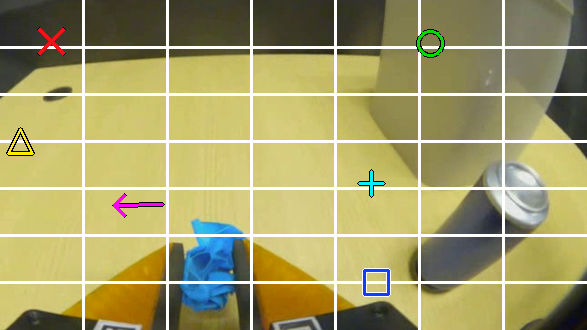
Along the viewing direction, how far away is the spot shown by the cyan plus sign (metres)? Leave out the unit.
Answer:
0.323
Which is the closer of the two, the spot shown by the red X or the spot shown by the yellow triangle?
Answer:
spot shown by the yellow triangle
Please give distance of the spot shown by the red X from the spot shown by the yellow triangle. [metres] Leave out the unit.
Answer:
0.336
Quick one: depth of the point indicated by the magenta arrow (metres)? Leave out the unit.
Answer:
0.246
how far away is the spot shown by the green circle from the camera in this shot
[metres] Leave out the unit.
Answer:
0.267
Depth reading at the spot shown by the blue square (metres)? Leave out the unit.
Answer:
0.230
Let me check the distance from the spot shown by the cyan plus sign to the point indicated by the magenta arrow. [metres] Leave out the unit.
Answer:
0.273
